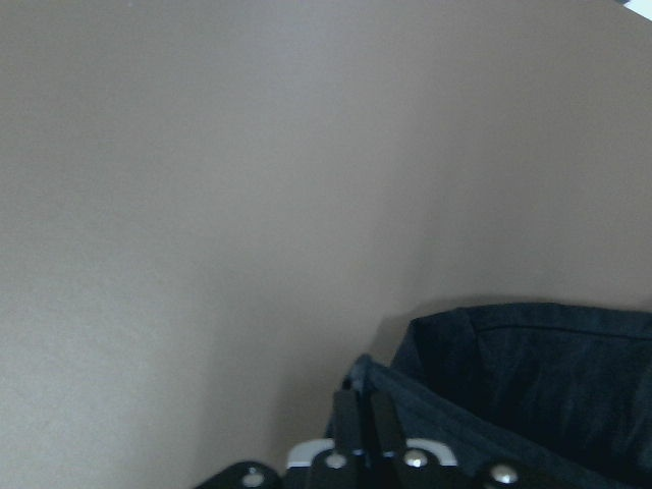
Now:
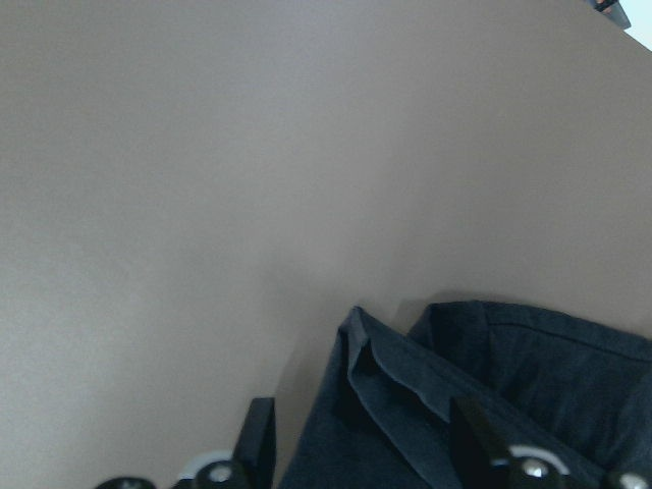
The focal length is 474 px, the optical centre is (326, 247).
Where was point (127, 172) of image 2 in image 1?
[106, 238]
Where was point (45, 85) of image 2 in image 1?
[13, 159]
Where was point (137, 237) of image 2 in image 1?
[123, 305]
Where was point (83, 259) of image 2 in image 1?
[70, 335]
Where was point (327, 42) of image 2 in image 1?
[299, 68]
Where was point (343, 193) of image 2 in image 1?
[332, 227]
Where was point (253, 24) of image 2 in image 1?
[219, 61]
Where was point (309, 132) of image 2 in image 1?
[289, 168]
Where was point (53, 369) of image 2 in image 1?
[53, 453]
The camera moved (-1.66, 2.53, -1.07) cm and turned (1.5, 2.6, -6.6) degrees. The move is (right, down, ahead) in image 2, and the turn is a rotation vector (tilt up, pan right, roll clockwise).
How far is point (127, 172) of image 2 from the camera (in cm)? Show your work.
Same point in image 1: (106, 238)
Lens distortion: small
With the camera's turn undone = (106, 238) rotated by (-1.5, -2.6, 6.6) degrees = (81, 223)
Parallax in y = 223 - 172 = 51 px
Pixels from centre = 223 - 247 = -24 px
Depth = (focal length × move down - pixels from centre × move ahead) / parallax = (474 × 2.53 - (-24) × (-1.07)) / 51 = (1199.22 - 25.68) / 51 = 1173.54 / 51 = 23.0 cm
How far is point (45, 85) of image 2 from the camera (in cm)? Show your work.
Same point in image 1: (13, 159)
Lens distortion: small
With the camera's turn undone = (13, 159) rotated by (-1.5, -2.6, 6.6) degrees = (-5, 132)
Parallax in x = -5 - 45 = -50 px
Pixels from centre = -5 - 326 = -331 px
Depth = (focal length × move right - pixels from centre × move ahead) / parallax = (474 × (-1.66) - (-331) × (-1.07)) / (-50) = (-786.84 - 354.17) / (-50) = -1141.01 / (-50) = 22.8 cm
